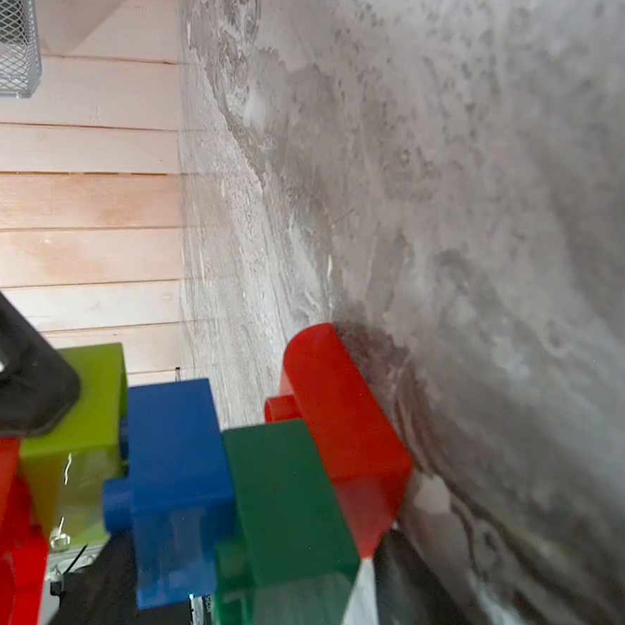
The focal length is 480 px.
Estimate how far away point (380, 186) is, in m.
0.104
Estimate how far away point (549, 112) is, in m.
0.061
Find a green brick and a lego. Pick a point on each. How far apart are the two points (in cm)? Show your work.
Green brick: pixel (68, 462), depth ≈ 9.5 cm
Lego: pixel (290, 556), depth ≈ 8.1 cm
Offset across the image ≈ 4.5 cm
Depth offset = 9.5 - 8.1 = 1.4 cm
Total distance = √(offset across the image² + depth offset²) = √(4.5² + 1.4²) = 4.7 cm
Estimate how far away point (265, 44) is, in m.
0.179
